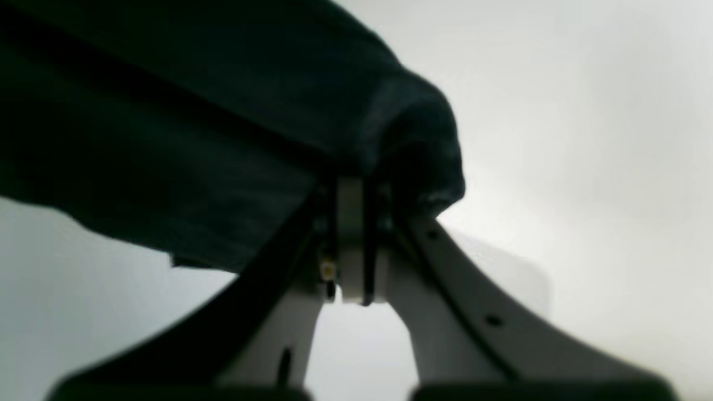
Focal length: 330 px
Question: dist the surface at x=436, y=252 to the surface at x=682, y=70? [cm] No need to be exact. Return JSON.
Answer: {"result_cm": 59}

Question: Any idea how far the surface at x=672, y=64 is from the surface at x=396, y=349? [cm] No need to be exact. Return JSON.
Answer: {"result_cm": 59}

Question: What's the distance from my viewpoint to the surface at x=682, y=70? [cm] No need to be exact. Return JSON.
Answer: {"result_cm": 43}

Question: Which object, the surface at x=672, y=64 or the surface at x=436, y=252, has more distance to the camera? Return JSON.
Answer: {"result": "surface at x=672, y=64"}

Question: i need the depth for the surface at x=396, y=349
[cm] No need to be exact. Return JSON.
Answer: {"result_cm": 59}

